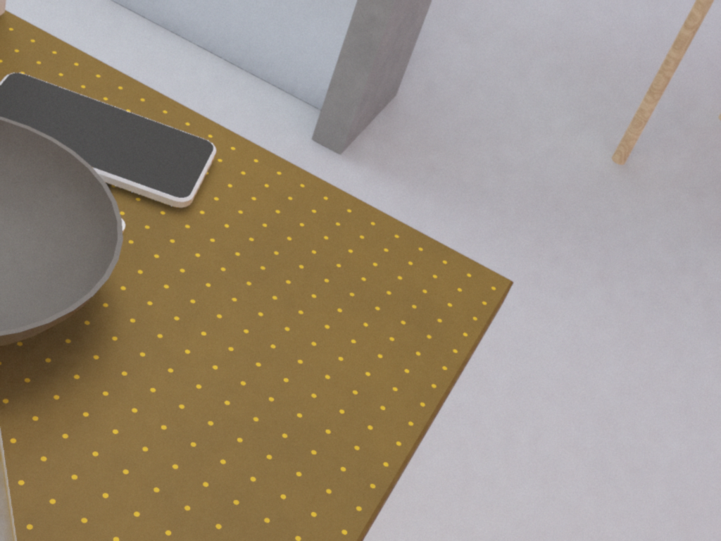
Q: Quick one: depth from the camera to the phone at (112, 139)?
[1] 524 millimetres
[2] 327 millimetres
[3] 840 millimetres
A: 3
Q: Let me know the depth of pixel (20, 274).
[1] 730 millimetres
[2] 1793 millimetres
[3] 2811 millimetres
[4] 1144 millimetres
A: 1
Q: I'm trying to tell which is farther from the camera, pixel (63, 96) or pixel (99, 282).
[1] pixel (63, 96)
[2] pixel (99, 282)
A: 1
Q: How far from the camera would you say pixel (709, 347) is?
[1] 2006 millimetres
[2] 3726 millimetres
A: 1
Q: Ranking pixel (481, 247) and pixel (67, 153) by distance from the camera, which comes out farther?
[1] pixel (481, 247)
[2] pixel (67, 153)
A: 1
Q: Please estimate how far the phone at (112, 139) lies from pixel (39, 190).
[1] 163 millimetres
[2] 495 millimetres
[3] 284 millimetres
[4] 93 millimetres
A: 4
